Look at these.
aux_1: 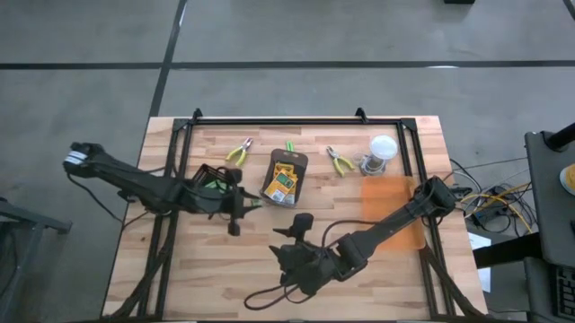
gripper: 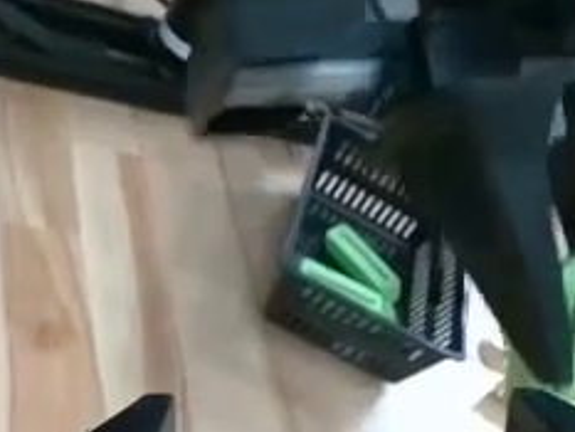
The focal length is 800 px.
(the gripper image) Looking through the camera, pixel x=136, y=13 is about 0.556 m away.
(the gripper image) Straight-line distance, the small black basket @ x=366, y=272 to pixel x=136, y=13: 0.236 m.
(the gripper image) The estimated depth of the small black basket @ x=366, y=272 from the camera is 0.483 m.
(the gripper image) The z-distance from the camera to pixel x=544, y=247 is 0.191 m.
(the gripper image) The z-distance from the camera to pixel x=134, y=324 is 0.396 m.
